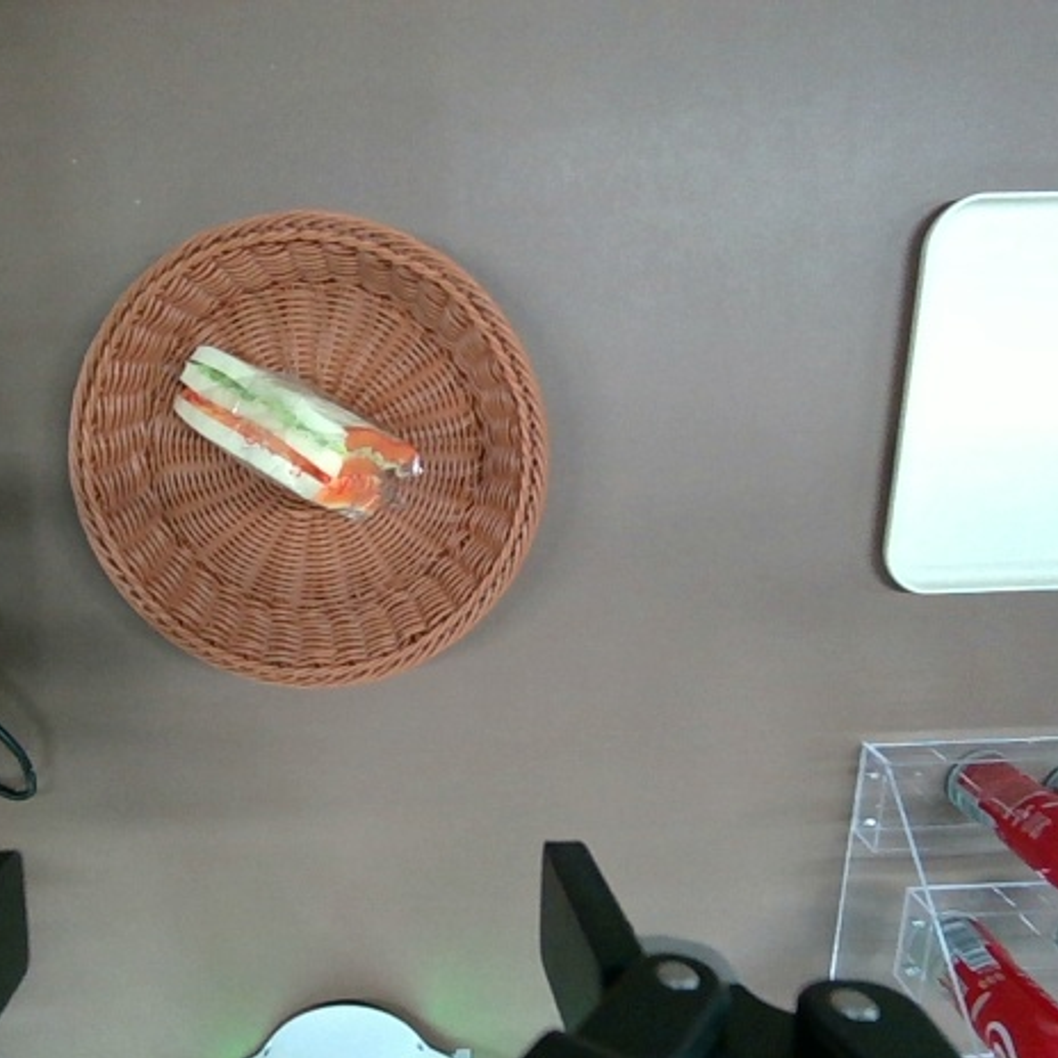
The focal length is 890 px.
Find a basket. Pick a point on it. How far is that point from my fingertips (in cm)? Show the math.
Where the fingertips would meet: pixel (342, 842), depth ~ 16.3 cm
Basket: pixel (281, 591), depth ~ 60.2 cm
Ahead = object depth - fingertip depth = 60.2 - 16.3 = 43.9 cm
Right of the fingertips ~ -7.4 cm
Down from the fingertips ~ -3.0 cm
Total distance = sqrt(ahead**2 + right**2 + down**2) = sqrt(43.9**2 + (-7.4)**2 + (-3.0)**2) = 44.6 cm
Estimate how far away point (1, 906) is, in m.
0.133
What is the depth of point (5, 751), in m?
0.637
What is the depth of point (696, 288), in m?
0.572
